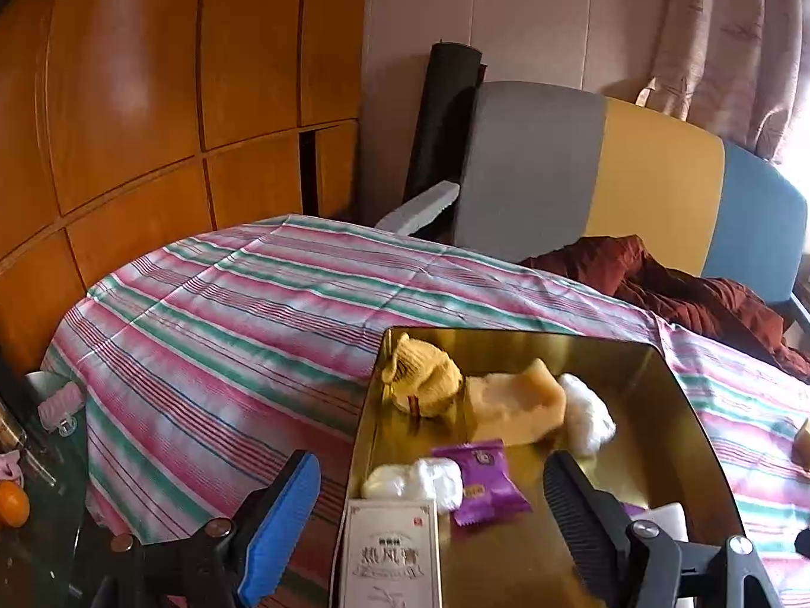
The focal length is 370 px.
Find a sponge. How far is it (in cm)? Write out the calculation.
Pixel: (516, 410)
Edges: (466, 419), (564, 392)
Size in the image = √((564 - 466)² + (419 - 392)²) = 102 px
Actual size ≈ 8.0 cm
Distance from the camera = focal length × actual size / size in the image = 370 × 8.0 / 102 = 29.0 cm
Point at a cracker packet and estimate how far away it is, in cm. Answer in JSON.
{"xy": [490, 495], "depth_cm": 22.8}
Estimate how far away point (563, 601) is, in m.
0.194
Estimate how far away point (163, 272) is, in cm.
51.7
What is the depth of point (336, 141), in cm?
109.4
